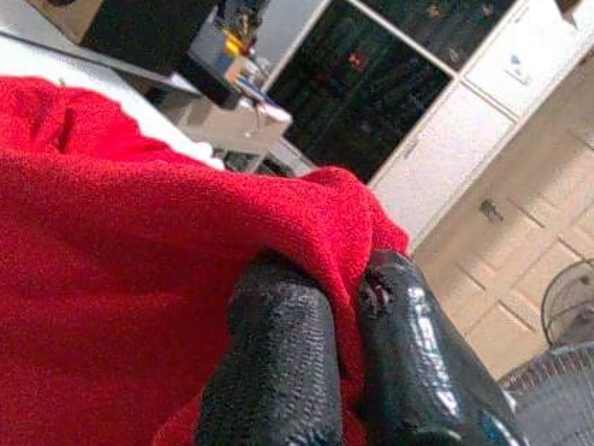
camera range to the point at column 310, row 296	6.9 centimetres
the point at column 297, row 295 depth estimate	6.8 centimetres
the point at column 297, row 295 → the point at column 229, row 132 length	128.3 centimetres
the point at column 38, row 34 → the point at column 310, row 296 length	82.9 centimetres
distance from camera to the point at column 38, row 34	77.0 centimetres
the point at column 347, row 235 camera range	8.1 centimetres
farther-by the point at column 229, row 132 vs the point at column 150, row 194	123.0 centimetres
